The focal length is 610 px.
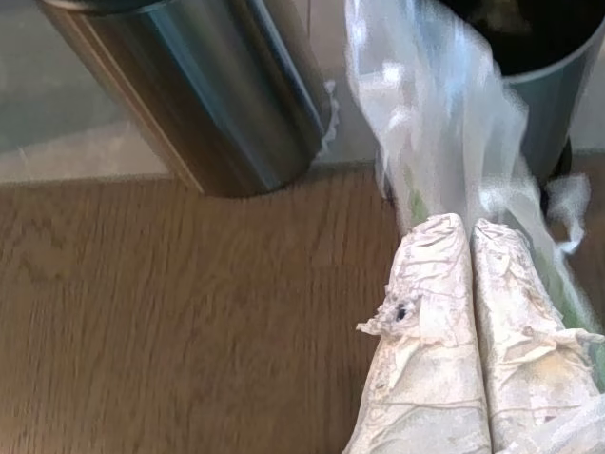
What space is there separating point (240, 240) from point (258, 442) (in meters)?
0.241

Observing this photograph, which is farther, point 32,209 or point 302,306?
point 32,209

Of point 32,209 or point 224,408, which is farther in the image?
point 32,209

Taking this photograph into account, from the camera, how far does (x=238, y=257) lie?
2.518ft

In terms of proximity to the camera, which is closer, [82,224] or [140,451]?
[140,451]

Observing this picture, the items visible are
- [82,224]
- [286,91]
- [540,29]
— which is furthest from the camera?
[82,224]

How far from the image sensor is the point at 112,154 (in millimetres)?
860

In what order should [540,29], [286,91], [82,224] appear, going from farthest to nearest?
[82,224] > [286,91] > [540,29]

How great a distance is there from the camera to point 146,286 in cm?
77.8

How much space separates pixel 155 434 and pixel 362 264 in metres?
0.300

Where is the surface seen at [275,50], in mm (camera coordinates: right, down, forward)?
(-24, -173, 639)

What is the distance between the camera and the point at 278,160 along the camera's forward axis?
0.746m

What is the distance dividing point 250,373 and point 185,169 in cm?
24.6

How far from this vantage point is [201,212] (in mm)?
801

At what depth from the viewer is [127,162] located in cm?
85.1

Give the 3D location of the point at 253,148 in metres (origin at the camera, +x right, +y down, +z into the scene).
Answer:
(-0.051, -0.085, 0.707)

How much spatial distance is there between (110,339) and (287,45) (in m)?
0.394

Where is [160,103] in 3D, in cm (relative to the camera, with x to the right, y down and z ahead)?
(-13.2, -11.6, 63.4)

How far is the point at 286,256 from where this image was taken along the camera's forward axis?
2.475ft

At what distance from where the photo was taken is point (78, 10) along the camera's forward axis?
20.73 inches

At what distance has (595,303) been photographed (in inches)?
25.72

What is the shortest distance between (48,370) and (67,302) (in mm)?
82

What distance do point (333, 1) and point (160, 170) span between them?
333 mm
